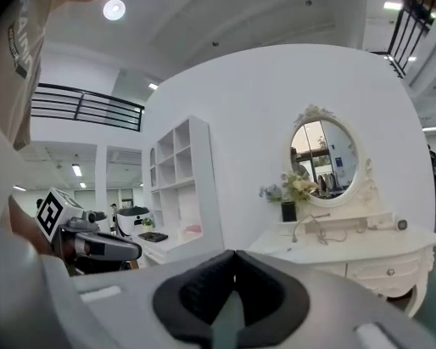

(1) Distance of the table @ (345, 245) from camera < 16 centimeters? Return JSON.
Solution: {"answer": false}
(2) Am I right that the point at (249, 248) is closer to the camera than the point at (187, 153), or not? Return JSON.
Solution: {"answer": true}
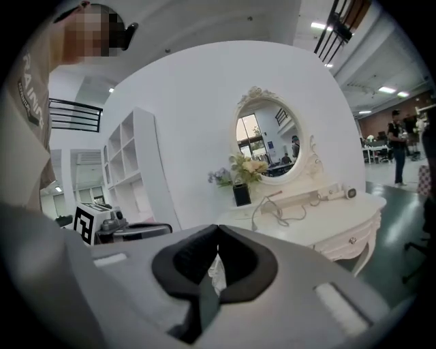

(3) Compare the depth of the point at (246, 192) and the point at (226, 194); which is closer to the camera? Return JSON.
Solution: {"answer": "point at (246, 192)"}
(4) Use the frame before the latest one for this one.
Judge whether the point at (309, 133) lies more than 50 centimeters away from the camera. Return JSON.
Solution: {"answer": true}
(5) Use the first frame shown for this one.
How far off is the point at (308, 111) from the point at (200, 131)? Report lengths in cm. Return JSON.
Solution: {"answer_cm": 102.0}
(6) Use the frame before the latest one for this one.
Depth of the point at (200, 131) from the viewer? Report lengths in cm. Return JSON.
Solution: {"answer_cm": 135.5}
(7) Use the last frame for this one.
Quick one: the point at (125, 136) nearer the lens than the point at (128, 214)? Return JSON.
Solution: {"answer": true}
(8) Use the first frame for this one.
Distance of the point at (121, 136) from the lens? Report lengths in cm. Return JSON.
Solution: {"answer_cm": 272.4}
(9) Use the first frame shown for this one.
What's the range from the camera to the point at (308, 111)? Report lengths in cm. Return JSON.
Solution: {"answer_cm": 74.9}
